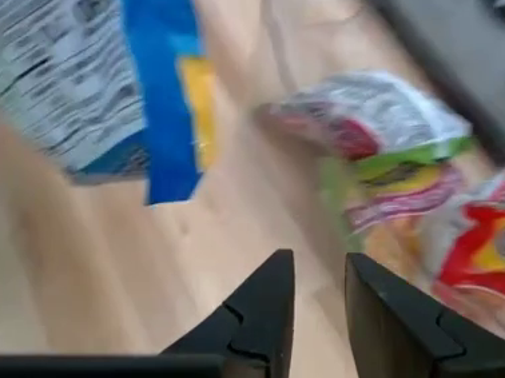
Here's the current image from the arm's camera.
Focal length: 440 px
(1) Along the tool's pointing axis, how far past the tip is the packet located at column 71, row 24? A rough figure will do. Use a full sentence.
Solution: The packet located at column 71, row 24 lies ahead of the gripper tips, along the gripper axis, by 3 centimeters.
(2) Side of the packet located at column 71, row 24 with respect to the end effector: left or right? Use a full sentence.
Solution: Aligning the TCP with the packet located at column 71, row 24 requires a shift to the left.
